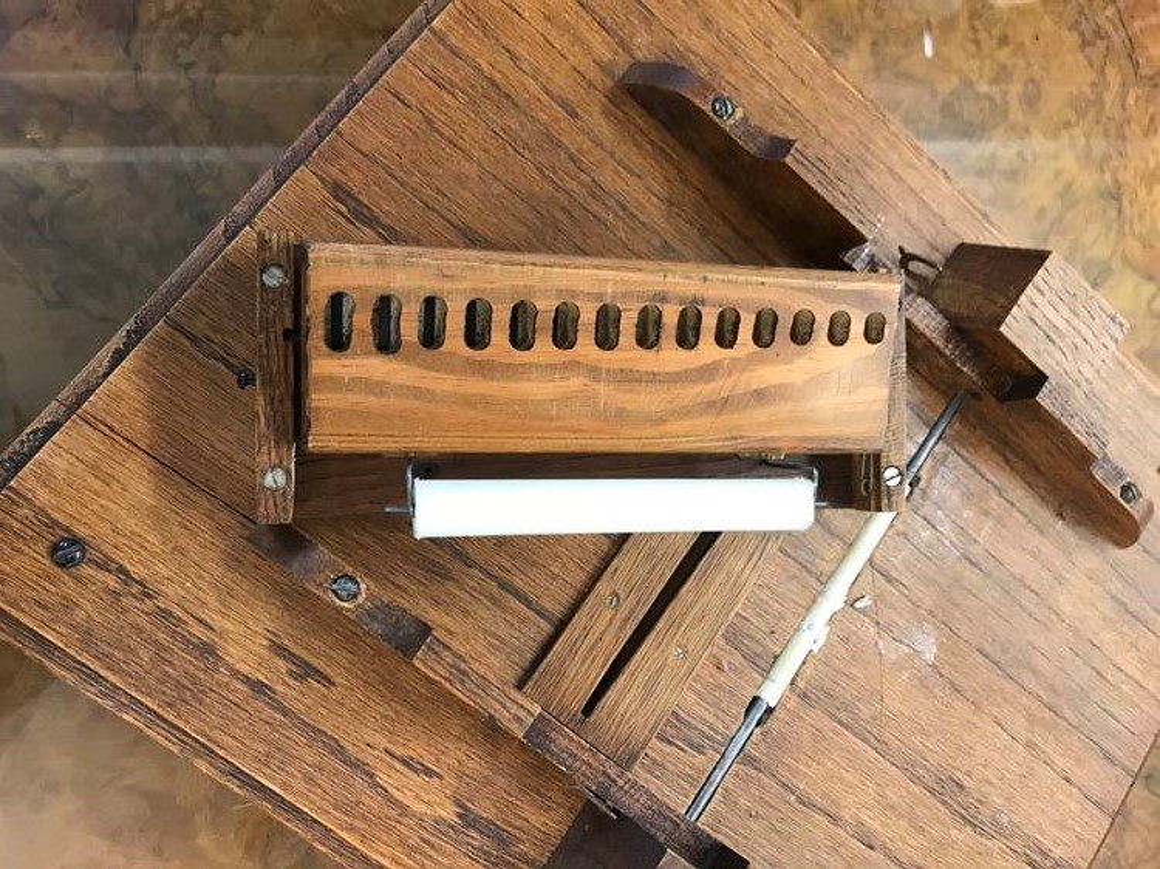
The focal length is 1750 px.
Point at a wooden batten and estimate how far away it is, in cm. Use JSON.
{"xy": [276, 378], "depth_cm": 57.9}
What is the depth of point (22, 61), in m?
0.806
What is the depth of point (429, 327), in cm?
56.2
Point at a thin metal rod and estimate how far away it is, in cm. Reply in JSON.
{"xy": [815, 620], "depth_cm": 68.4}
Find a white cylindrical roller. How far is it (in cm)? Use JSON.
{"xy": [610, 504], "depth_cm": 60.4}
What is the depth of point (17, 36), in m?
0.806
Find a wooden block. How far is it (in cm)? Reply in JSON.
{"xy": [586, 374], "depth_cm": 57.4}
